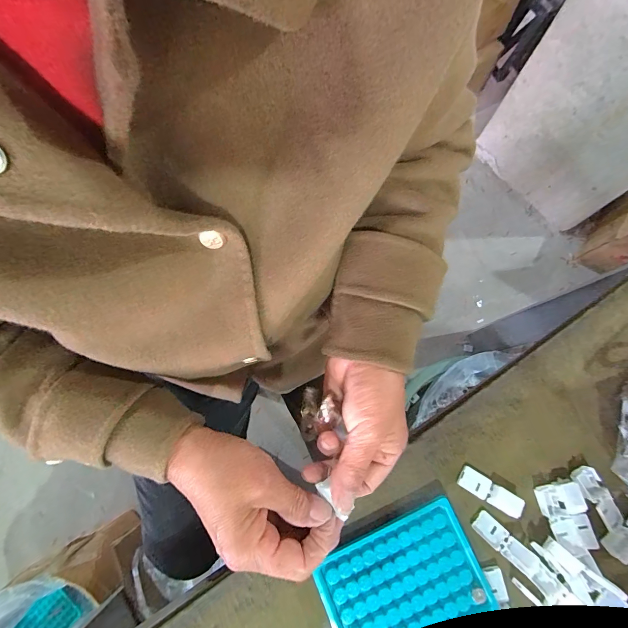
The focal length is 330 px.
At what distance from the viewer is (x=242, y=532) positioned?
0.210 metres

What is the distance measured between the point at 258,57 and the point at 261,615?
0.390 m

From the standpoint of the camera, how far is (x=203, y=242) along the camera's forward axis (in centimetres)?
20.2

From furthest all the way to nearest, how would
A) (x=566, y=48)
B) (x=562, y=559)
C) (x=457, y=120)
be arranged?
(x=566, y=48)
(x=562, y=559)
(x=457, y=120)

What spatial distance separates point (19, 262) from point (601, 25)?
111.7 cm

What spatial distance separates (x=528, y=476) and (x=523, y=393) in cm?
7.5

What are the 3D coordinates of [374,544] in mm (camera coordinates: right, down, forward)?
(53, 200, 287)

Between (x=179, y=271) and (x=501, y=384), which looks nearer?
(x=179, y=271)

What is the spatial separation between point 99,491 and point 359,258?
3.439 ft

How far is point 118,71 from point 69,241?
0.103 metres

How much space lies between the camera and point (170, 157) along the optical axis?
0.165 metres

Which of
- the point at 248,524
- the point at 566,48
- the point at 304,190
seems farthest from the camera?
the point at 566,48

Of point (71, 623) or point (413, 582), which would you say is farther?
point (71, 623)

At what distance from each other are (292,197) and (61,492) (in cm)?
114.8

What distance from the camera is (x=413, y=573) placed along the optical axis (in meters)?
0.279

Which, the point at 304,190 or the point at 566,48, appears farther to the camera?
the point at 566,48

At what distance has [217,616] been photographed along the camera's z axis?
10.96 inches

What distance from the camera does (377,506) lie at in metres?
0.302

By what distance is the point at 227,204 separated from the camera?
0.193 m

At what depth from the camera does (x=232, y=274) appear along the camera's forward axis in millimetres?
218

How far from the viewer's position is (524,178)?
1065 mm

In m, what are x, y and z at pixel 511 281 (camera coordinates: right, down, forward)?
(0.650, -0.106, 1.087)

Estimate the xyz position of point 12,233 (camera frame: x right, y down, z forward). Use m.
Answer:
(-0.138, -0.037, 0.151)
